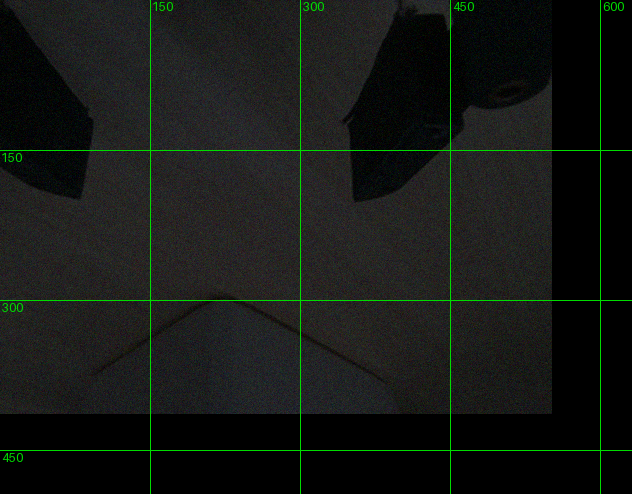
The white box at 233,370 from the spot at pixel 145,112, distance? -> 13.7 centimetres.
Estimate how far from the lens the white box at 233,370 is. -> 19.8 centimetres.
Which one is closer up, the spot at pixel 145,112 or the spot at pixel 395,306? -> The spot at pixel 145,112.
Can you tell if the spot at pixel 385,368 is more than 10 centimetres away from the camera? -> Yes.
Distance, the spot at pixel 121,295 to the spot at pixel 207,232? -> 7.9 centimetres.
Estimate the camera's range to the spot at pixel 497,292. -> 26.9 centimetres.
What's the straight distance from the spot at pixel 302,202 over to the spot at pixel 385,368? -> 21.6 centimetres.
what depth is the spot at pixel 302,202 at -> 19.4 centimetres.
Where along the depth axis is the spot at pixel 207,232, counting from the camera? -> 20.0 centimetres.
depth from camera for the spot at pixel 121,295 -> 22.9 centimetres.
